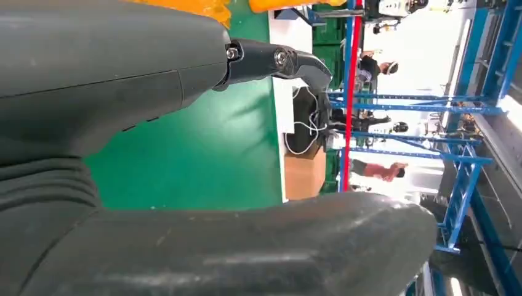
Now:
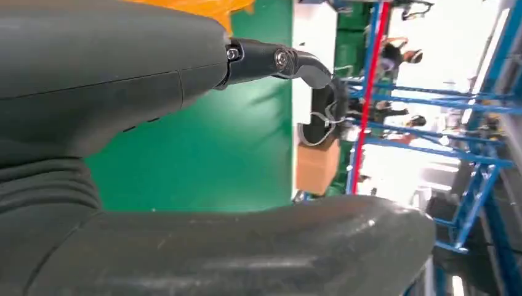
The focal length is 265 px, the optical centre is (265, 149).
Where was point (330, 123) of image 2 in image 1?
[314, 130]
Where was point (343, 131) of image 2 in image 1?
[327, 138]
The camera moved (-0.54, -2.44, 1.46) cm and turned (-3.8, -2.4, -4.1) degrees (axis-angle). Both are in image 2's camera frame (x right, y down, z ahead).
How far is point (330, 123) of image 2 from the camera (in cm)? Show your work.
Same point in image 1: (314, 130)
Lens distortion: small
Corrected for the turn = (314, 130) rotated by (3.8, 2.4, 4.1) degrees = (328, 116)
Parallax in y = 116 − 123 = -7 px, too small to triangulate
Depth ≈ 95.3 cm
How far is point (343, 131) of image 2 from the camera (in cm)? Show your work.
Same point in image 1: (327, 138)
Lens distortion: small
Corrected for the turn = (327, 138) rotated by (3.8, 2.4, 4.1) degrees = (340, 125)
Parallax in y = 125 − 131 = -6 px, too small to triangulate
Depth ≈ 99.9 cm
